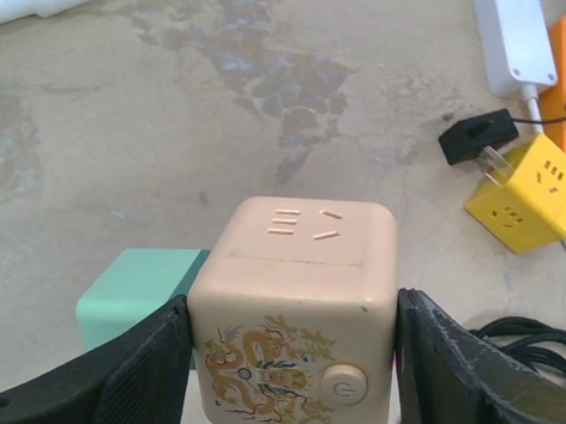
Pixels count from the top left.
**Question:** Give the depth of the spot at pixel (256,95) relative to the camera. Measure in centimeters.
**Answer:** 37.8 centimeters

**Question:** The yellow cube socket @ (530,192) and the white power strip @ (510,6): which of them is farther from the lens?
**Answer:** the white power strip

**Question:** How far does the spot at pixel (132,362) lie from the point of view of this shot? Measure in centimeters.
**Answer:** 10.0 centimeters

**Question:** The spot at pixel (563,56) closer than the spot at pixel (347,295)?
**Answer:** no

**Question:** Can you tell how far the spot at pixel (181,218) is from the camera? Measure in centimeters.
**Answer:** 33.9 centimeters

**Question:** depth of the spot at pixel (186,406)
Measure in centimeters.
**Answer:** 30.7 centimeters

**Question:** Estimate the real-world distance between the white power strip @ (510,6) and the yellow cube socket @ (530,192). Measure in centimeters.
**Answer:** 19.0 centimeters

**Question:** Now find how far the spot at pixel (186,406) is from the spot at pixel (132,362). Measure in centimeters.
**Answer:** 22.6 centimeters

